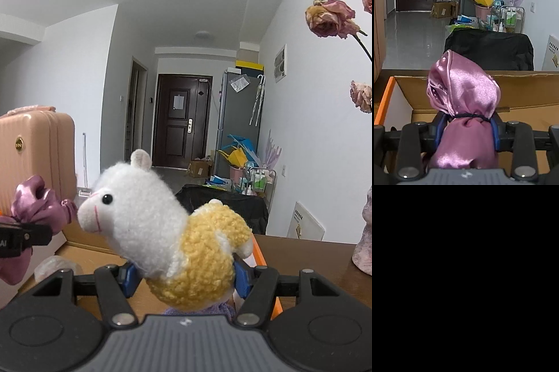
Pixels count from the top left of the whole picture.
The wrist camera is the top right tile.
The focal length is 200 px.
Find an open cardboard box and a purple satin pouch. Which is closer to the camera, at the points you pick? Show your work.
Open cardboard box: pixel (533, 92), depth ≈ 33.3 cm
Purple satin pouch: pixel (462, 98), depth ≈ 13.1 cm
Comparison: 13.1 < 33.3
Closer: purple satin pouch
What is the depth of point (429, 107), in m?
0.316
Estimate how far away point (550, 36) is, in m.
1.369
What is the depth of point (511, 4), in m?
2.110
